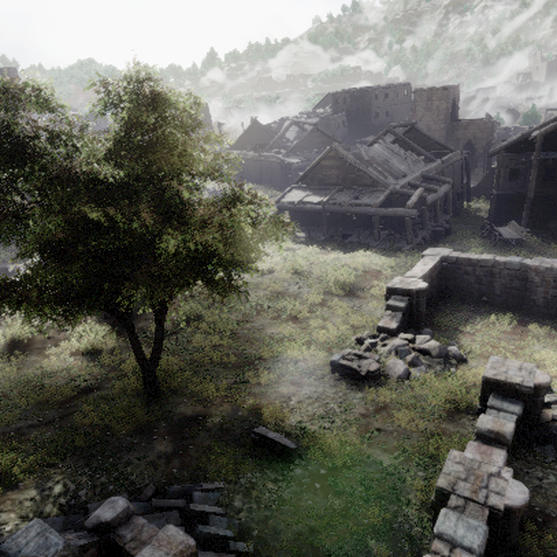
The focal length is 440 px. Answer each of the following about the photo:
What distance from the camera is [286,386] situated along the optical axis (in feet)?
48.8

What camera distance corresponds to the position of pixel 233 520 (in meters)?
9.77

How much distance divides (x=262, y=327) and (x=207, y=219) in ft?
32.8

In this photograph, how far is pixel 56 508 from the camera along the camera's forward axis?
997 centimetres

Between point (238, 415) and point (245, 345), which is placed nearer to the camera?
point (238, 415)

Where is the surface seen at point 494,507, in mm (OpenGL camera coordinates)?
(4261, -4515, -8426)

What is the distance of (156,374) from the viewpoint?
15.5m

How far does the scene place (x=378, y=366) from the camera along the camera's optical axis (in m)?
15.4

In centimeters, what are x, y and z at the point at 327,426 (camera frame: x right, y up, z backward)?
(149, -449, -1303)

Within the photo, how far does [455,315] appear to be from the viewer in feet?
67.0

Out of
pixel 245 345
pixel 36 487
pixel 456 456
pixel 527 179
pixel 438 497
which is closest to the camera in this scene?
pixel 438 497

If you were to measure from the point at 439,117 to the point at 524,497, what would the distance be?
59683mm

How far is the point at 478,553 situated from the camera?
7.56 meters

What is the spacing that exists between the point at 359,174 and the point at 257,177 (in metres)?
21.4

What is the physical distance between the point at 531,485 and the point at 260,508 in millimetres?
6852

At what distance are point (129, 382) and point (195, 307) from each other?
6.17 m

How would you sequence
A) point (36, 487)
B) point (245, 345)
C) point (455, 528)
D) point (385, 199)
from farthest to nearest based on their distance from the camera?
point (385, 199)
point (245, 345)
point (36, 487)
point (455, 528)

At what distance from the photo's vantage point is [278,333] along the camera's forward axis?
19.2 meters

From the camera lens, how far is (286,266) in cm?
2541

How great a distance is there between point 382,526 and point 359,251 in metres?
22.0

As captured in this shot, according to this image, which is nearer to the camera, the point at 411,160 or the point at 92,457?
the point at 92,457

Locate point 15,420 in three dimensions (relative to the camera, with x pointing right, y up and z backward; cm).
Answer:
(-817, -445, -1338)
